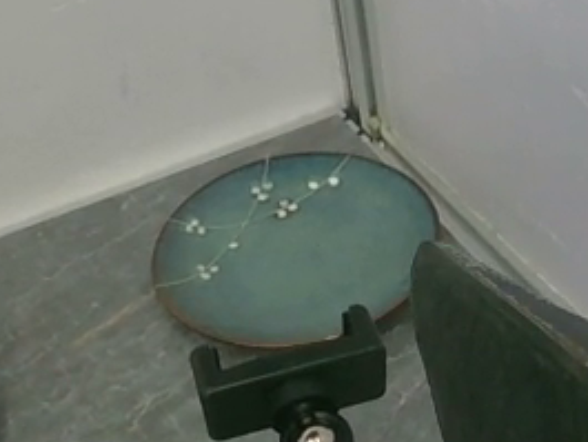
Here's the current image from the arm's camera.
**Who is nearer to the camera, the surface at x=542, y=147 or the surface at x=507, y=269?**
the surface at x=542, y=147

**Give the 3D distance separating the surface at x=245, y=198 and the surface at x=29, y=356. No need to be exact.**
21 centimetres

**Please tell me the depth of the surface at x=365, y=1 as seen from the camera. No need to be exact.**
77 centimetres

**Depth reading at the surface at x=203, y=274? No need to be exact.**
66 centimetres

**distance from camera to the surface at x=245, y=198? No need to be exact.**
71 centimetres

**What's the distance to the surface at x=183, y=229 from the camera position? No need to be exact.**
69 centimetres

**Estimate the camera's range to the surface at x=29, y=356. No need to be exact.**
63 centimetres

**Length of the straight line joining the surface at x=183, y=229 and the surface at x=203, y=274? No need to be exact.**
5 centimetres

